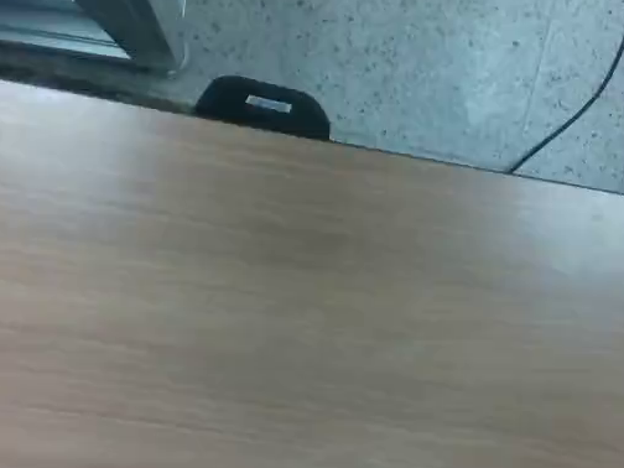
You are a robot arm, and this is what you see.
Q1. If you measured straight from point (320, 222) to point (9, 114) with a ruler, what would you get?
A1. It's about 184 mm.

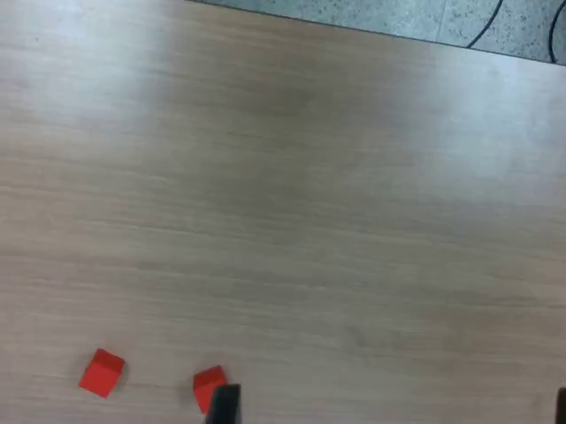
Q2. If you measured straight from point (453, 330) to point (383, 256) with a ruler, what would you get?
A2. It's about 103 mm.

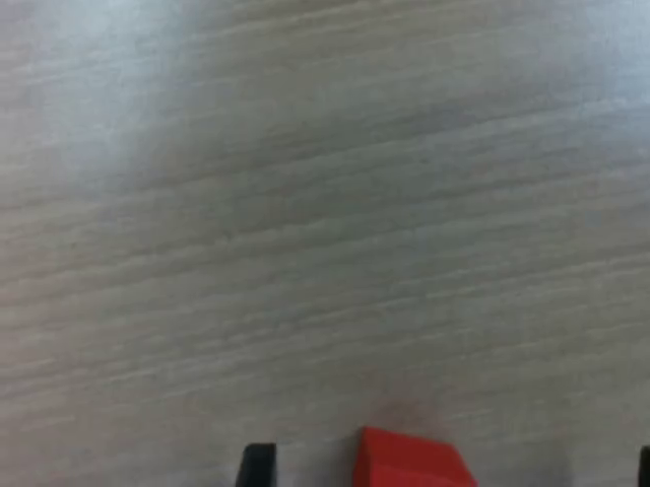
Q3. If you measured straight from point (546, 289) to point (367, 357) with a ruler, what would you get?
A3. It's about 51 mm.

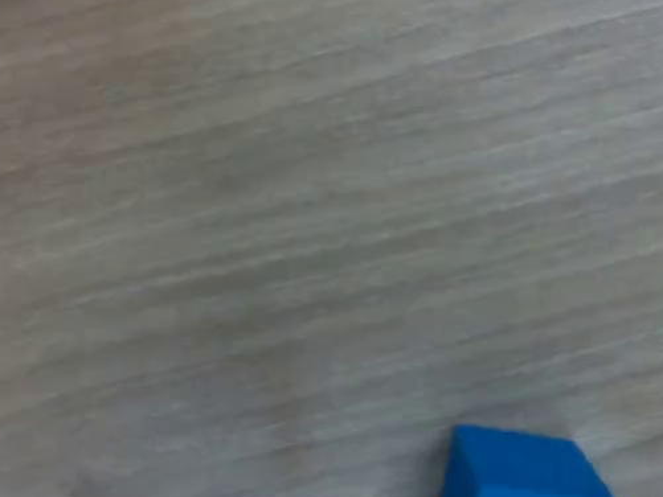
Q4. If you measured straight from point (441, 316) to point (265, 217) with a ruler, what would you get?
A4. It's about 40 mm.

